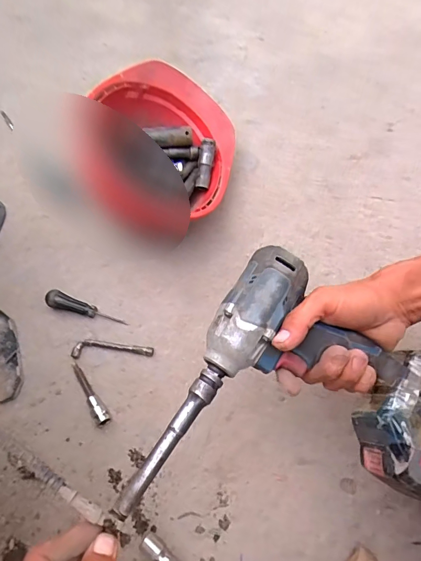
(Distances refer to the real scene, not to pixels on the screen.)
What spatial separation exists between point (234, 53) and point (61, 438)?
75.1 centimetres

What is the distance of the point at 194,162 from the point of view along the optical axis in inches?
25.20

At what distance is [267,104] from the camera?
2.433ft

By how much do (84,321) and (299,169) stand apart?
0.43 metres

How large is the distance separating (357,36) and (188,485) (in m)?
0.86

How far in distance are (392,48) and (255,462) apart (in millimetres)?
788

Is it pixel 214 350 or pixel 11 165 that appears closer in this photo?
pixel 214 350

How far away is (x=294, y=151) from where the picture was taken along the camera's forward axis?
696mm

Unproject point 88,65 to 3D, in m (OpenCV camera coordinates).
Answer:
(-0.254, -0.449, 0.828)

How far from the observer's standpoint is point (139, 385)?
54.4cm

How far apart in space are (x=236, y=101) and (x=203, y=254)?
0.34 metres

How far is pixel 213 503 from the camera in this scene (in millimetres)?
484

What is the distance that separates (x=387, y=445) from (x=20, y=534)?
0.44 metres

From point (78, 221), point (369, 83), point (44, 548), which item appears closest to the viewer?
point (44, 548)

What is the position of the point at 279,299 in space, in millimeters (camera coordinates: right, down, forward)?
(63, 17, 361)

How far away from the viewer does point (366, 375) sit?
0.36 meters

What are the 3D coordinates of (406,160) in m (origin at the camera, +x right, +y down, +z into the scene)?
(0.330, -0.202, 0.668)

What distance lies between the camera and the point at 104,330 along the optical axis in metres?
0.58

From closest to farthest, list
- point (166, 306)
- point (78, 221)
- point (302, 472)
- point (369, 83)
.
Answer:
point (302, 472) → point (166, 306) → point (78, 221) → point (369, 83)

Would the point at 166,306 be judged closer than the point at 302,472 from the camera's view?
No

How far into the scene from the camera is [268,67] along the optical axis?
0.77 meters

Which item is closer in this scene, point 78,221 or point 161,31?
point 78,221

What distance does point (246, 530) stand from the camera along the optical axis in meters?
0.47
